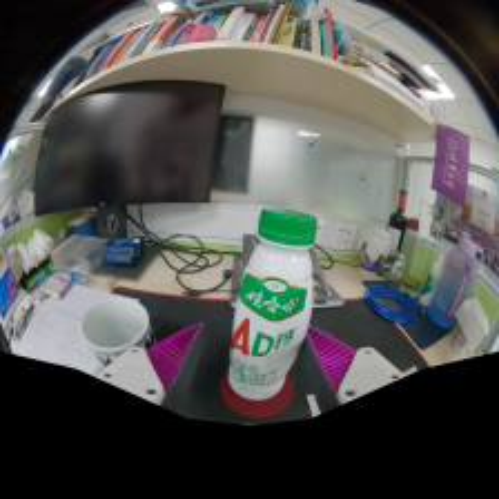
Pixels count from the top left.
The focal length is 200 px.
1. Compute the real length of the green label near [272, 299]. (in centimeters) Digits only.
4.1
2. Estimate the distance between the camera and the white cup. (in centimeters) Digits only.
16.5
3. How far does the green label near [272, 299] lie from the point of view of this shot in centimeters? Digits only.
11.3
